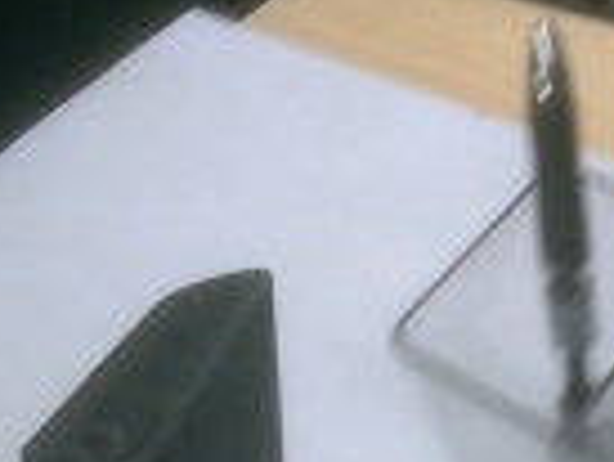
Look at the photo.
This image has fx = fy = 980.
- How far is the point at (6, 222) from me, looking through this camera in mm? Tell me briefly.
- About 450 millimeters from the camera.
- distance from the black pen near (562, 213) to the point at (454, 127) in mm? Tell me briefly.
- About 198 millimeters, straight-line.
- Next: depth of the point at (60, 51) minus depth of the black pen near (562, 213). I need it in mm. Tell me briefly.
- About 970 millimeters further away.
